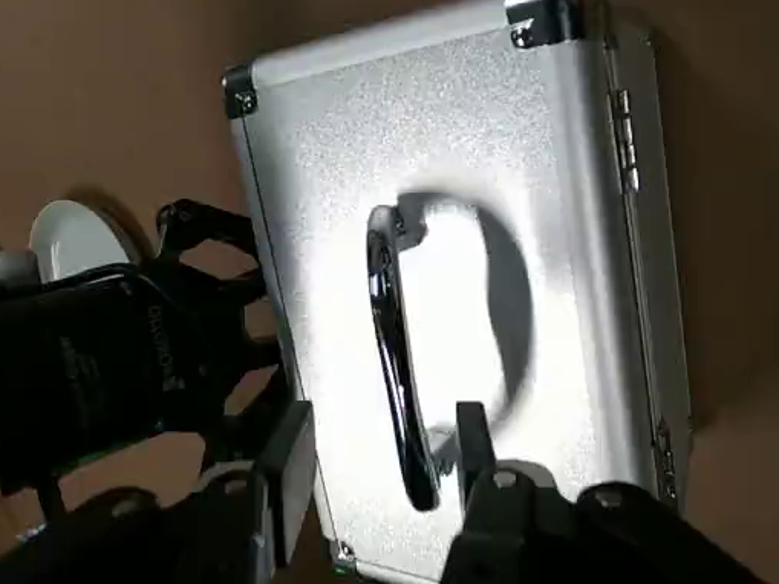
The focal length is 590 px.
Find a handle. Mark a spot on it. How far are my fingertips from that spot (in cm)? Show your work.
Where the fingertips would meet: at (387, 427), depth ≈ 15.6 cm
Handle: at (384, 225), depth ≈ 20.5 cm
Forward = object depth - fingertip depth = 20.5 - 15.6 = 4.9 cm
Right of the fingertips ≈ -0.4 cm
Down from the fingertips ≈ -5.3 cm
Straight-line distance = √(forward² + right² + down²) = √(4.9² + (-0.4)² + (-5.3)²) = 7.2 cm
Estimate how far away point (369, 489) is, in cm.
26.4
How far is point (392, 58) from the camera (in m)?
0.21
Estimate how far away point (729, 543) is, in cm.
35.0
